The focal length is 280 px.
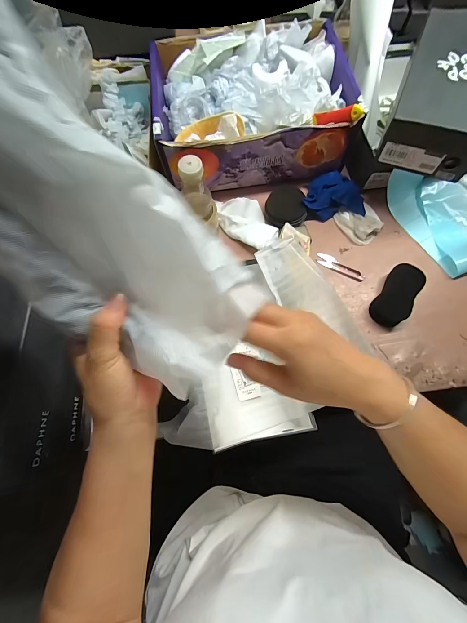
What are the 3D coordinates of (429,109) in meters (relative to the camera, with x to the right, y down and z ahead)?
(0.317, -0.327, 0.447)

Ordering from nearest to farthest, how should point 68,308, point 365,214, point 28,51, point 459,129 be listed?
1. point 28,51
2. point 68,308
3. point 459,129
4. point 365,214

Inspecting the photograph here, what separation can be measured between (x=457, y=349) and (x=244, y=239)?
1.487ft

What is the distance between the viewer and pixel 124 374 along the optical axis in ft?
0.75

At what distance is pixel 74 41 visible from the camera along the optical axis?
525 millimetres

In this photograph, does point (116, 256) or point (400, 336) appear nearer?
point (116, 256)

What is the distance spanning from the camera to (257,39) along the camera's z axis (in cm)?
60.1

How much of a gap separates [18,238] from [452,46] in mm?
737

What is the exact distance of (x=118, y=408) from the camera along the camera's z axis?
0.744 ft

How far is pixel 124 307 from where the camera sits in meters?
0.23

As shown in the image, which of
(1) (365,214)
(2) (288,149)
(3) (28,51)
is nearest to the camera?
(3) (28,51)

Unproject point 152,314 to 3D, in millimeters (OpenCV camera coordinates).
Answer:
(-69, 3, 236)

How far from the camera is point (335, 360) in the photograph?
0.21 metres

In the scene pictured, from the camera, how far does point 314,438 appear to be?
1.560 ft

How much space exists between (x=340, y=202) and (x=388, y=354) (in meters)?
0.32

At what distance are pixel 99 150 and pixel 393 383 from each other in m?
0.28

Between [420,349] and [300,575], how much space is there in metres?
0.44

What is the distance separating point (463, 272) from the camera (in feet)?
1.80

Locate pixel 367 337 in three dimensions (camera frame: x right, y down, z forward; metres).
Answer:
(0.256, 0.050, 0.529)

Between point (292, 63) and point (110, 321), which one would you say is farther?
point (292, 63)

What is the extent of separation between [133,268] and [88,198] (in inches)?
2.29

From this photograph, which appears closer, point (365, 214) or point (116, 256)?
point (116, 256)

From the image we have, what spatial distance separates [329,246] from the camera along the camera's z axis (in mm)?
604
